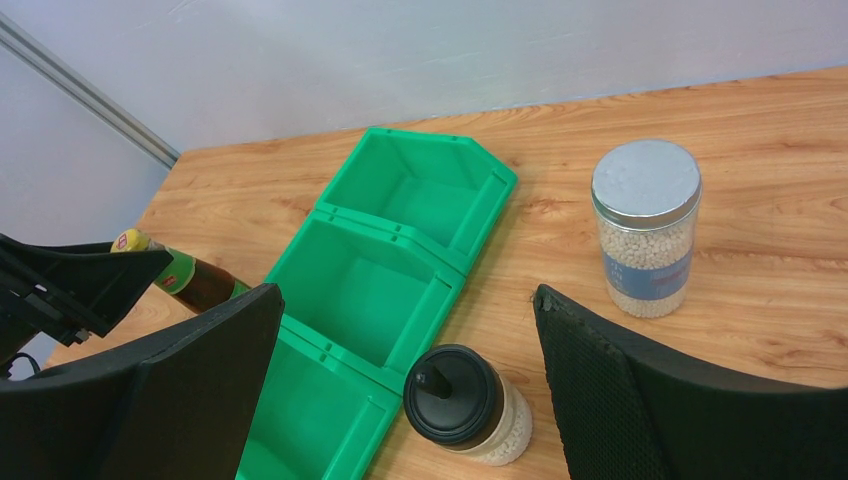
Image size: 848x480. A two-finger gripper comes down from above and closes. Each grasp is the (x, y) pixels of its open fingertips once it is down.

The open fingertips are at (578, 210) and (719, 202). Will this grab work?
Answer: Yes

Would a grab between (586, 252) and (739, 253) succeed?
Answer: No

